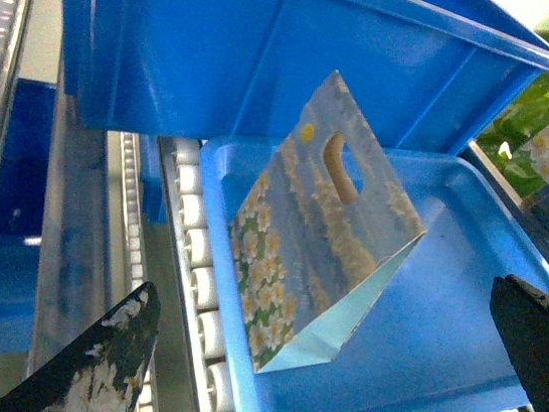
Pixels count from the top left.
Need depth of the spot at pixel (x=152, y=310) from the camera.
around 9.6cm

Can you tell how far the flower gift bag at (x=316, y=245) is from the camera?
around 22.4cm

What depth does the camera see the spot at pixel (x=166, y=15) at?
around 26.2cm

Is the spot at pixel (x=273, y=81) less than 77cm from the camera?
yes

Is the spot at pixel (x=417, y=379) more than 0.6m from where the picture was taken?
no

